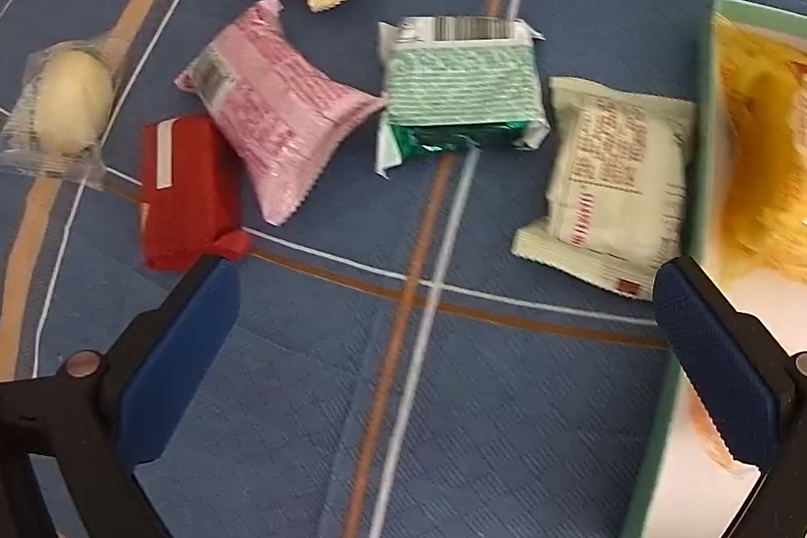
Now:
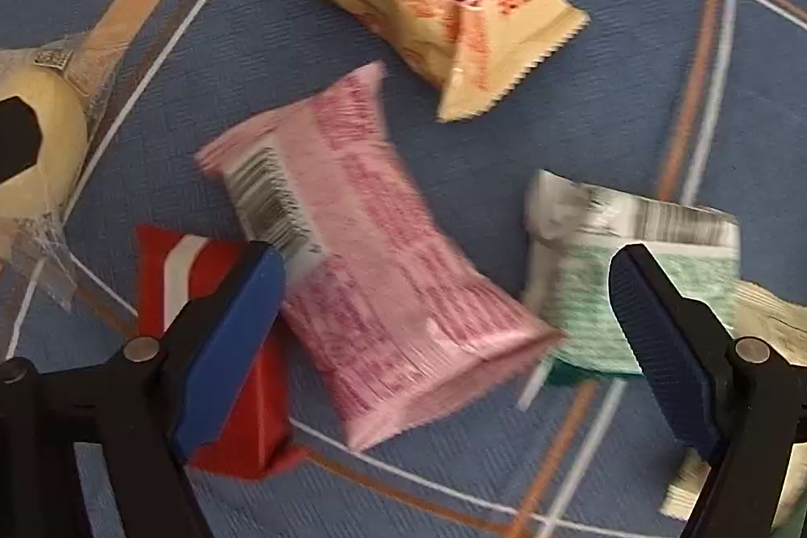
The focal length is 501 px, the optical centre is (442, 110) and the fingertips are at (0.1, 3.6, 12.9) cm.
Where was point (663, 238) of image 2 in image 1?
[458, 38]
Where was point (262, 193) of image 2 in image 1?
[208, 70]
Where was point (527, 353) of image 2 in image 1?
[362, 112]
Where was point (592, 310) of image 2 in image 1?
[408, 86]
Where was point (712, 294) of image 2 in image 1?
[508, 69]
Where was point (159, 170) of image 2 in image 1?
[160, 96]
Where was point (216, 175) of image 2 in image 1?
[188, 76]
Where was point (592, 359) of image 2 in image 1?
[412, 117]
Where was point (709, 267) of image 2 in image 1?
[501, 52]
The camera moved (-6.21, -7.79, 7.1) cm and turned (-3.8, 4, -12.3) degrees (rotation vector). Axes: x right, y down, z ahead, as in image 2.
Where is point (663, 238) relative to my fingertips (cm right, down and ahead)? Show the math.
Same point in image 1: (458, 38)
Lens distortion: significant, but it mostly cancels in the depth
Corrected for the turn = (458, 38) rotated by (3.8, -4, 12.3) degrees = (442, 5)
Parallax in y = 5 - 238 = -233 px
Pixels from centre = 5 - 110 = -105 px
Depth = (focal length * move down - pixels from centre * move ahead) / parallax = (501 * (-7.79) - (-105) * 7.1) / (-233) = (-3902.79 - (-745.5)) / (-233) = -3157.29 / (-233) = 13.6 cm
Right of the camera ≈ 6.6 cm
Down from the camera ≈ 3.8 cm
Offset = (right, down, depth) - fingertips = (6.6, 3.8, 13.6) - (0.1, 3.6, 12.9) = (6.5, 0.2, 0.7) cm
Between the fingers? no
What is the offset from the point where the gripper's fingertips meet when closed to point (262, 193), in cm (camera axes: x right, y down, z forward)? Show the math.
Same point in image 1: (208, 70)
Lens distortion: too large to triangulate
Estimated depth ≈ 12.3 cm
Right of the camera ≈ -4.7 cm
Down from the camera ≈ 2.1 cm
Offset = (right, down, depth) - fingertips = (-4.7, 2.1, 12.3) - (0.1, 3.6, 12.9) = (-4.8, -1.5, -0.6) cm
Between the fingers? maybe
